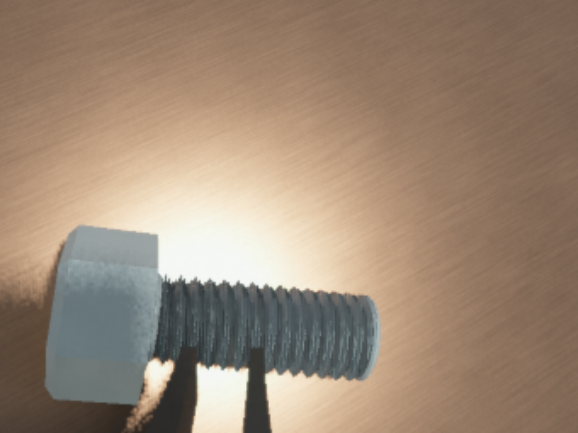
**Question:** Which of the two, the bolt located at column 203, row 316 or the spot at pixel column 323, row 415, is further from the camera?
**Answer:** The spot at pixel column 323, row 415

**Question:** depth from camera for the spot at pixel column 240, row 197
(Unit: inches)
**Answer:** 6.8 in

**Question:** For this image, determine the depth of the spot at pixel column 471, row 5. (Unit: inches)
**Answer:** 7.8 in

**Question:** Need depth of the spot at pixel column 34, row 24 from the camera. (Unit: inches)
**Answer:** 6.5 in

